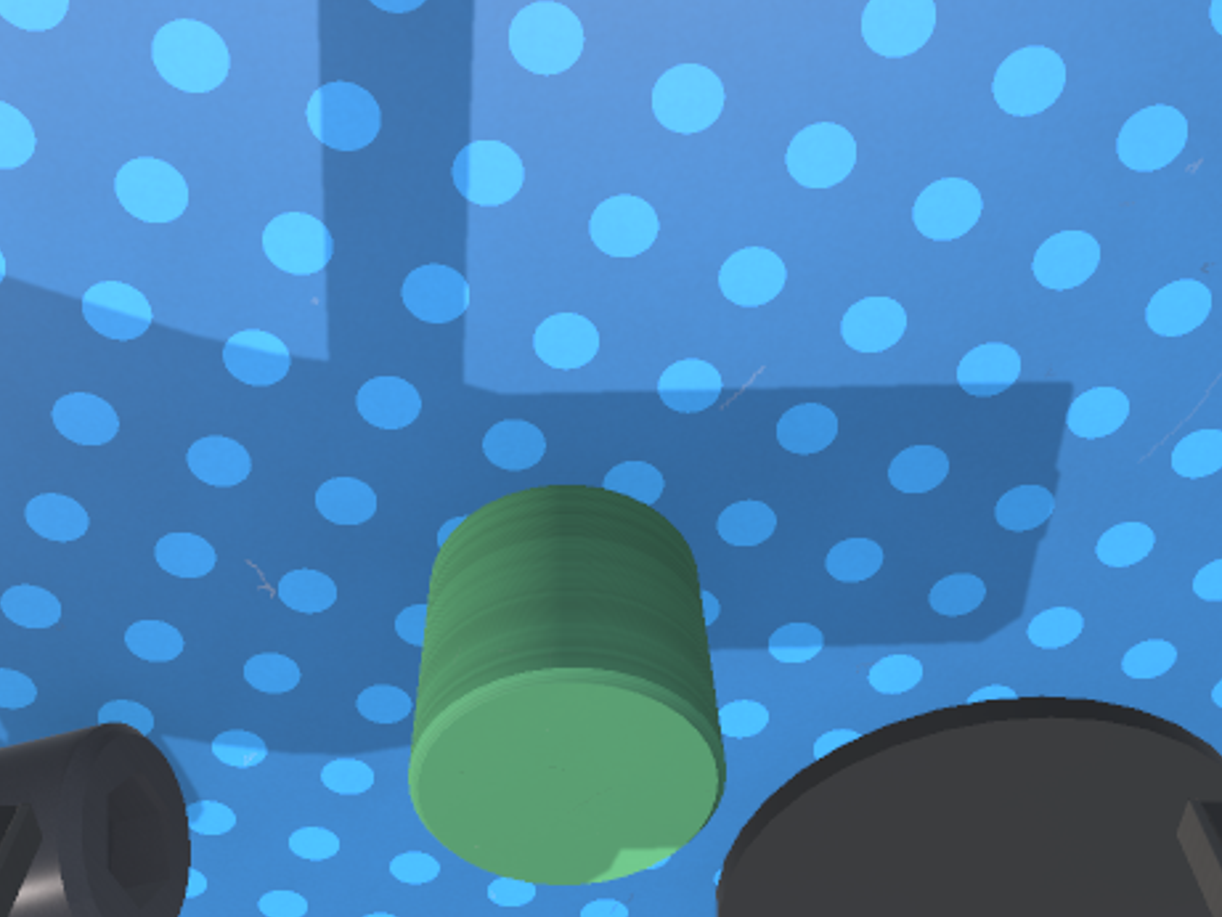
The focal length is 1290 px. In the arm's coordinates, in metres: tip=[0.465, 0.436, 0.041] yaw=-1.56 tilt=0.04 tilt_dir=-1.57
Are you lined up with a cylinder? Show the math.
Cylinder: pixel (565, 690)
Where the gripper would land: (592, 467)
Error right in the image ≈ -0.004 m
Error up in the image ≈ -0.004 m
Image right, in the arm's axes = (cos(yaw), sin(yaw)) = (cos(-1.56), sin(-1.56)) = (0.011, -1.000)
Image up, in the arm's axes = (-sin(yaw), cos(yaw)) = (1.000, 0.011)
Move = error right * image right + error up * image up = -0.004 * (0.011, -1.000) + (-0.004) * (1.000, 0.011) = (-0.004, 0.004) m
Target = tip + move = (0.465, 0.436) + (-0.004, 0.004) = (0.461, 0.440) m
Length of the move = sqrt((-0.004)^2 + 0.004^2) = 0.006 m
Lined up (within 0.02 m)? 0.006 < 0.02, so yes
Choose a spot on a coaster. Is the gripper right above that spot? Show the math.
Coaster: pixel (976, 881)
Where the gripper would land: (592, 467)
Error right in the image ≈ 0.059 m
Error up in the image ≈ -0.080 m
Image right, in the arm's axes = (cos(yaw), sin(yaw)) = (cos(-1.56), sin(-1.56)) = (0.011, -1.000)
Image up, in the arm's axes = (-sin(yaw), cos(yaw)) = (1.000, 0.011)
Move = error right * image right + error up * image up = 0.059 * (0.011, -1.000) + (-0.080) * (1.000, 0.011) = (-0.079, -0.060) m
Target = tip + move = (0.465, 0.436) + (-0.079, -0.060) = (0.386, 0.376) m
Length of the move = sqrt((-0.079)^2 + (-0.060)^2) = 0.099 m
Lined up (within 0.02 m)? 0.099 >= 0.02, so no
